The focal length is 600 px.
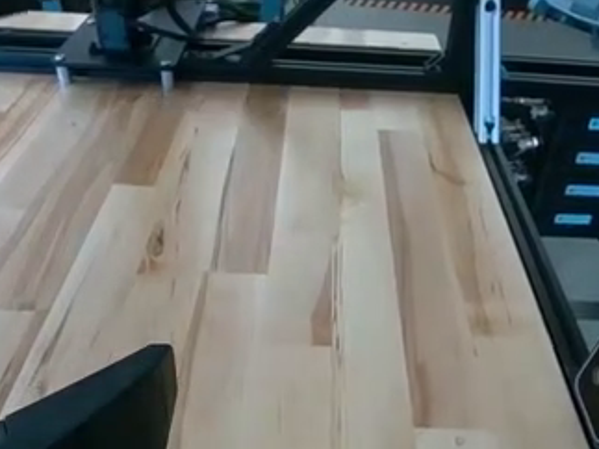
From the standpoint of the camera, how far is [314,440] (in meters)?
0.310

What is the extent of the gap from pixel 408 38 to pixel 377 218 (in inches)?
14.39

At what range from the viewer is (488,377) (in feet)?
1.133

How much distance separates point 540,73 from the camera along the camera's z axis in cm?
68.0

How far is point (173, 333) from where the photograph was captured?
0.371 meters

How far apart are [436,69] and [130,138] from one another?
1.079 feet

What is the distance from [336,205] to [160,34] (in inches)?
12.57

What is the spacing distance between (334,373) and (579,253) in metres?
1.733

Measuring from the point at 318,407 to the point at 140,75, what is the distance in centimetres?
45.4

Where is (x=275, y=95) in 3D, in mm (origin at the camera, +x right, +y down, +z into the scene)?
(-24, -135, 649)

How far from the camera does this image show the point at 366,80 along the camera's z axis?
2.187 ft

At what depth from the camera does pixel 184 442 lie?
0.309 meters

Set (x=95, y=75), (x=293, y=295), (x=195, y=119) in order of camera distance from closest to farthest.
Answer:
(x=293, y=295), (x=195, y=119), (x=95, y=75)

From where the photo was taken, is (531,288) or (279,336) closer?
(279,336)

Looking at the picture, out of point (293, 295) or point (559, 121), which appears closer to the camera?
point (293, 295)

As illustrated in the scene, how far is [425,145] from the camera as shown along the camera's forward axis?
0.570m

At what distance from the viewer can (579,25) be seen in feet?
7.716

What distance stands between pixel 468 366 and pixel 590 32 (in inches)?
93.57

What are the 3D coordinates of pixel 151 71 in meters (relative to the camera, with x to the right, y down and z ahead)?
(-0.153, -0.158, 0.652)

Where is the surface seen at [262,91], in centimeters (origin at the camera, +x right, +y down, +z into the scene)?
(-3.8, -13.9, 65.2)

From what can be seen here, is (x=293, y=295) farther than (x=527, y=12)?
No

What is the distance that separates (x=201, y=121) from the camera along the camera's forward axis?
0.597 meters

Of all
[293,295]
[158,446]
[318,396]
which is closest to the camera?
[158,446]
